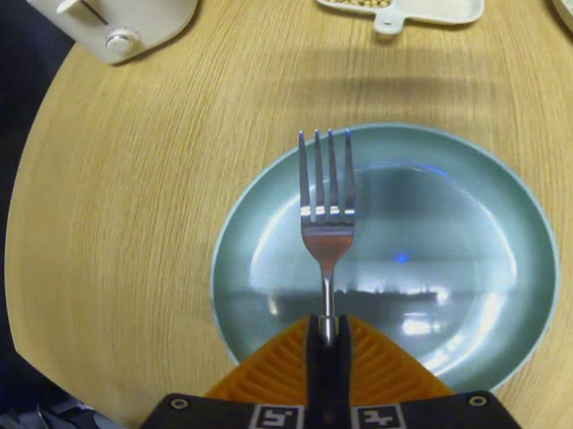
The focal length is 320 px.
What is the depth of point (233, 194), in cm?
23.0
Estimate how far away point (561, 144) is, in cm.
20.2
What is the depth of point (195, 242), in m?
0.224
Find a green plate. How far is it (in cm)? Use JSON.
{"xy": [446, 273], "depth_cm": 18.7}
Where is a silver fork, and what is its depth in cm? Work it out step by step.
Pixel: (328, 236)
Edge pixels: (302, 237), (352, 236)
Apparent size = √((352 − 302)² + (237 − 236)²) = 50 px
Physical size ≈ 2.3 cm
Depth = focal length × physical size ÷ apparent size = 320 × 2.3 ÷ 50 = 14.7 cm
